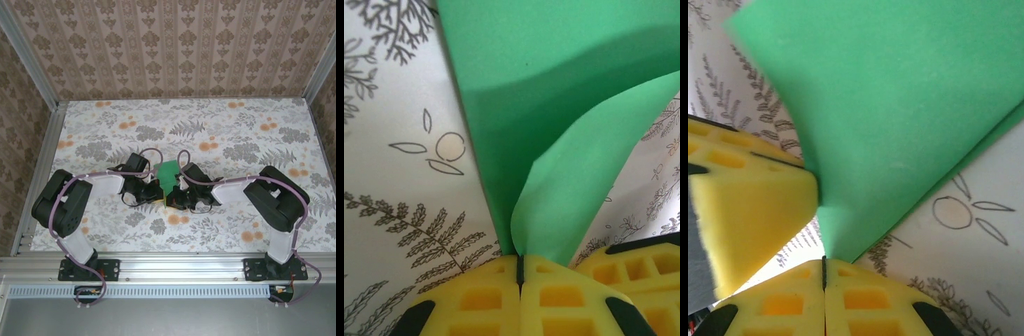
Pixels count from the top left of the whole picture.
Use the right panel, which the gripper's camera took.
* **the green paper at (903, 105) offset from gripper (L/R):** right by 17 millimetres
